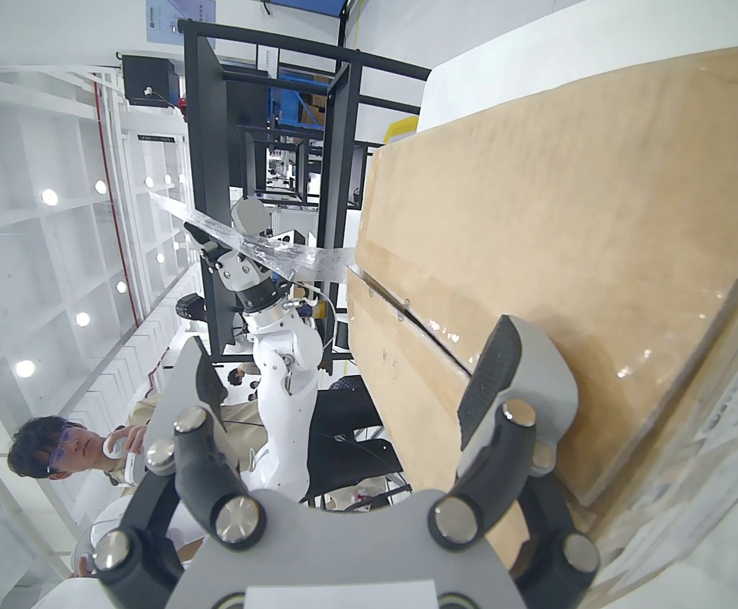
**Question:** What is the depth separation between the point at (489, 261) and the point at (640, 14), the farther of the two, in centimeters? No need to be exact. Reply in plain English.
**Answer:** The depth gap between the point at (489, 261) and the farther point at (640, 14) is 6 cm.

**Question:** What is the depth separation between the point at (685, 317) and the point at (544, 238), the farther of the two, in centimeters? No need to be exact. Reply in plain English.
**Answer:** The depth gap between the point at (685, 317) and the farther point at (544, 238) is 4 cm.

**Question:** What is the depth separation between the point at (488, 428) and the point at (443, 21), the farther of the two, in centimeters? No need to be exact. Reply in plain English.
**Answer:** The depth gap between the point at (488, 428) and the farther point at (443, 21) is 139 cm.

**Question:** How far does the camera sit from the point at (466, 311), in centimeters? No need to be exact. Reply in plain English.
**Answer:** The camera is separated from the point at (466, 311) by 14 cm.

